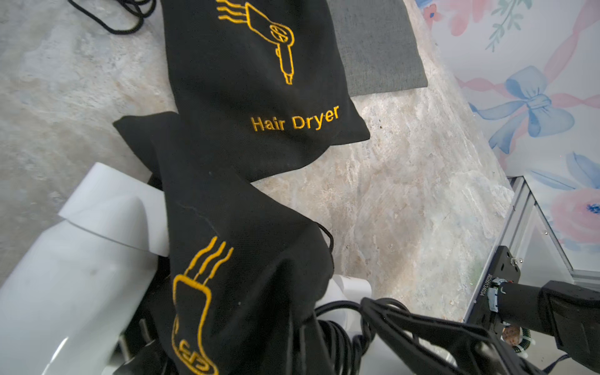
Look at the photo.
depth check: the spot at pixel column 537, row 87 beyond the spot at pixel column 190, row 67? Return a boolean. True
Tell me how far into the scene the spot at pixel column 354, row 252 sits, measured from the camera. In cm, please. It's roughly 26.9 centimeters from the lens.
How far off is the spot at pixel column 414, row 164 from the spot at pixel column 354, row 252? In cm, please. The distance is about 18.1 centimeters.
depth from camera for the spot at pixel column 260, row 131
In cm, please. Estimated at 19.9 centimeters.
